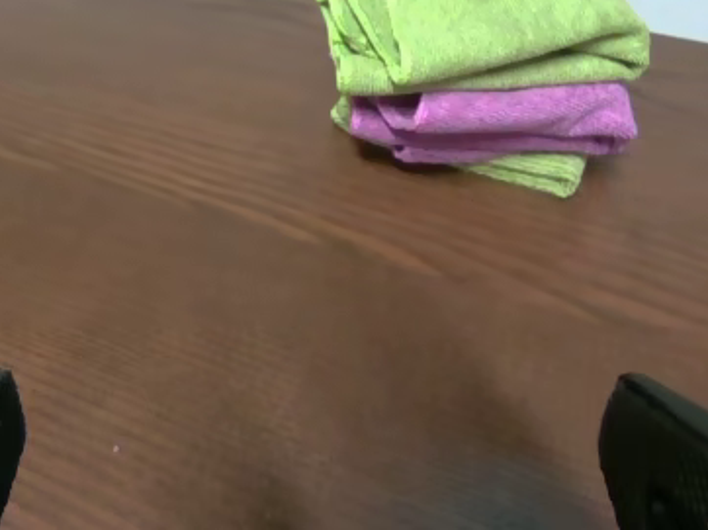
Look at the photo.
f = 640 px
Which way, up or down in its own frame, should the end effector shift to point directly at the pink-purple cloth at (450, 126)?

Shift down.

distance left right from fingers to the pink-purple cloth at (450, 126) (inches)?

Estimate: 2.9 in to the right.

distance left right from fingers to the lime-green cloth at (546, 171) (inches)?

Estimate: 5.4 in to the right.

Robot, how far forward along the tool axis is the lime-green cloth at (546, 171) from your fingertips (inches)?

Estimated 10.0 in.

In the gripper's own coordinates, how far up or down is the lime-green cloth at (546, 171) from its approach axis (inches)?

Go 3.2 in down.

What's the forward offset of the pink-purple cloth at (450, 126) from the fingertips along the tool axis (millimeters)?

It's 230 mm.

